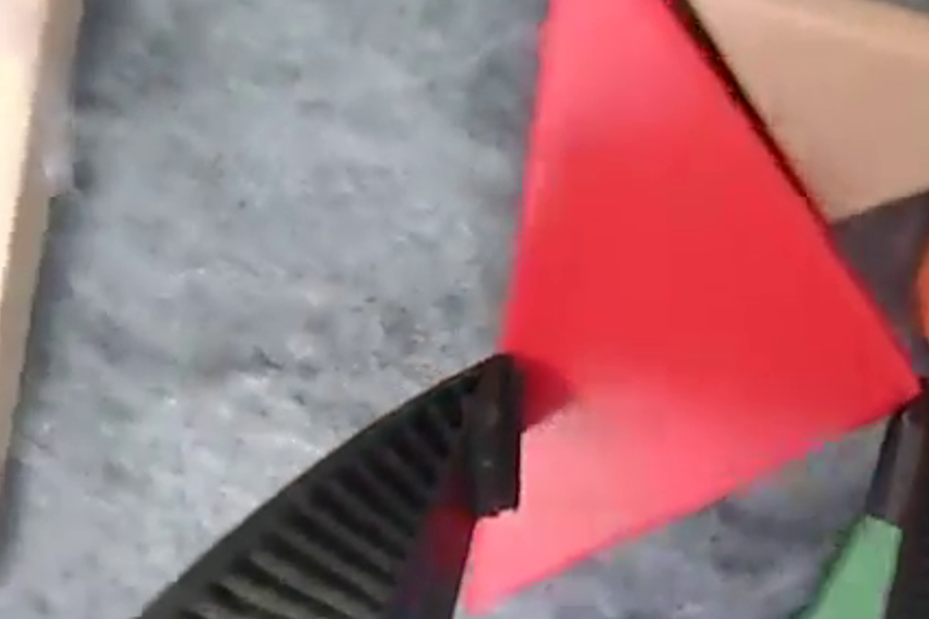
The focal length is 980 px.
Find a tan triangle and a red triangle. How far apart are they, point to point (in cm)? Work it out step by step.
Tan triangle: at (879, 90), depth ≈ 10.5 cm
Red triangle: at (672, 300), depth ≈ 11.6 cm
Difference in the image plane ≈ 3.1 cm
Depth difference = 11.6 − 10.5 = 1.1 cm
Distance = √(difference in the image plane² + depth difference²) = √(3.1² + 1.1²) = 3.3 cm
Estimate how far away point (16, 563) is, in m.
0.14
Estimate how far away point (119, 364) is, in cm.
13.2
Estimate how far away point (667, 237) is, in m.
0.11
